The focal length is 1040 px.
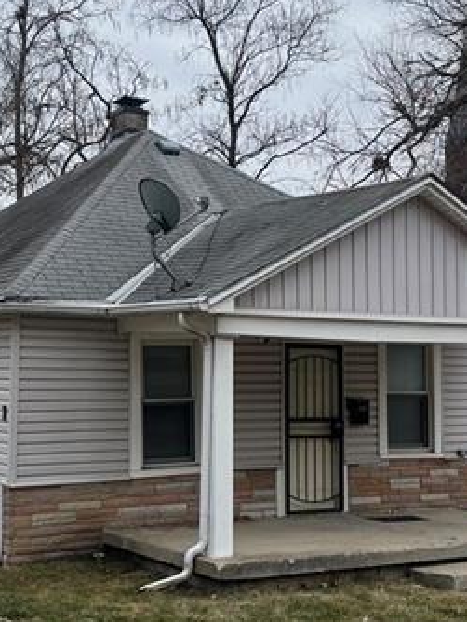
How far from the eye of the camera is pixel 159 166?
43.9 ft

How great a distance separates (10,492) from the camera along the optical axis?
9.82 m

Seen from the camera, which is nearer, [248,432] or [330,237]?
[330,237]

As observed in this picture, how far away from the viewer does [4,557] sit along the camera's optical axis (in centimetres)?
977

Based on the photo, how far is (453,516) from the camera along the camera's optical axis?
474 inches

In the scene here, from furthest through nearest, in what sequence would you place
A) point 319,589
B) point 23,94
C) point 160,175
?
point 23,94 > point 160,175 > point 319,589

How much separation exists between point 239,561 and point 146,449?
2.24 meters

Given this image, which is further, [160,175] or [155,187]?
[160,175]

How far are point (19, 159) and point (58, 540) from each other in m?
17.9

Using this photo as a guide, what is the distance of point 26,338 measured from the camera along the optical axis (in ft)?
32.8

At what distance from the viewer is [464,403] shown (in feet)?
42.4

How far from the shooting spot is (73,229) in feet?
37.5

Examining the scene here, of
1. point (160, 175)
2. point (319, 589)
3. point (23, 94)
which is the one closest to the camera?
point (319, 589)

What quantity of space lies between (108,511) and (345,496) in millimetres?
2948

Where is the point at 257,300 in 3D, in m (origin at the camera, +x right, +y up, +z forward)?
(0.20, 0.09, 9.10)

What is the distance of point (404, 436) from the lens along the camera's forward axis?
12566 mm

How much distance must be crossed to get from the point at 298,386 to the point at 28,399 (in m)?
3.20

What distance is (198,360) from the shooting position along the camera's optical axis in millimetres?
10982

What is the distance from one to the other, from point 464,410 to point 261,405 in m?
2.99

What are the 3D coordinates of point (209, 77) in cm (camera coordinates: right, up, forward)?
(-71, 676, 2990)

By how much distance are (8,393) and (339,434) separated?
3.95 m

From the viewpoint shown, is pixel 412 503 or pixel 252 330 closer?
pixel 252 330

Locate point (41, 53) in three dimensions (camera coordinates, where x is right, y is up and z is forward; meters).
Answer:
(-5.19, 6.99, 27.57)
